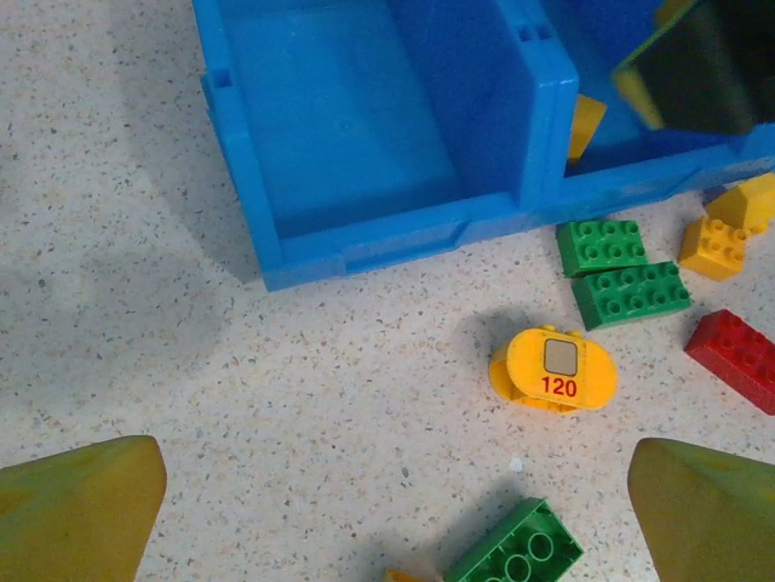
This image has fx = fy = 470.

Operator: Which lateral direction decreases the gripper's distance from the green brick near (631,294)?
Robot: right
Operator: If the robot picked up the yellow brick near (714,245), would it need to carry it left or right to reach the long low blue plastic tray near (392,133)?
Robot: left
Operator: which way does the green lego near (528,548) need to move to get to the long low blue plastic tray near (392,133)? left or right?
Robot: left
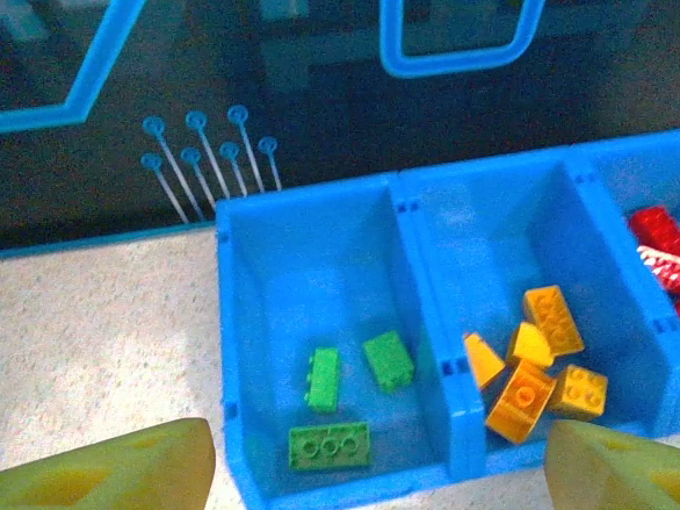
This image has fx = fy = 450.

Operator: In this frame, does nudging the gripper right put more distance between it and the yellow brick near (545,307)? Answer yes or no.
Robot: no
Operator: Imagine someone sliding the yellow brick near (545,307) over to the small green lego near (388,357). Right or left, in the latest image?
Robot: left
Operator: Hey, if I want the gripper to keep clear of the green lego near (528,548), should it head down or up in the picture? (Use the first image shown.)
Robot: up
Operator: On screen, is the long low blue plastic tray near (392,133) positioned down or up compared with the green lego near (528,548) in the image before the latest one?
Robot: up
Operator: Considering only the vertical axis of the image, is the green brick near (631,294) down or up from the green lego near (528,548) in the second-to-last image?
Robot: up
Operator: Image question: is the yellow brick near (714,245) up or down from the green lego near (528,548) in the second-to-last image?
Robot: up
